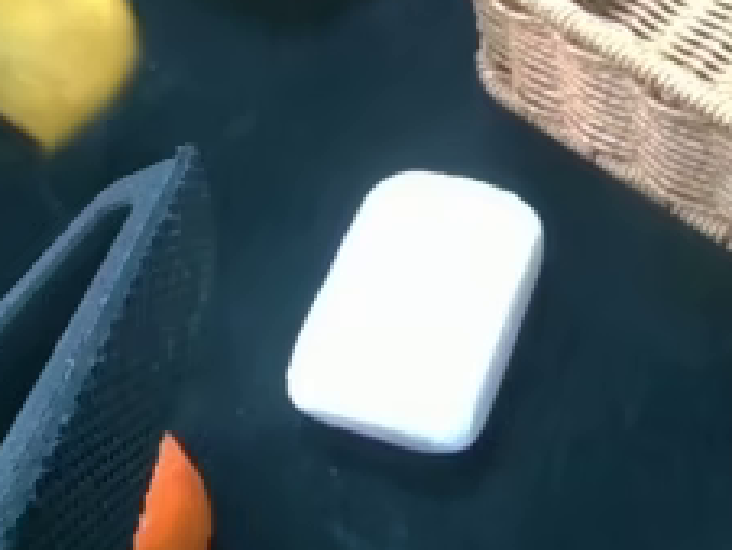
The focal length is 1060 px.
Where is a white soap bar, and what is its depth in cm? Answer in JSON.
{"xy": [409, 331], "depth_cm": 31.5}
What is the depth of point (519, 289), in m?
0.323
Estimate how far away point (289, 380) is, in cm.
31.5
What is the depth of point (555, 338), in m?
0.331
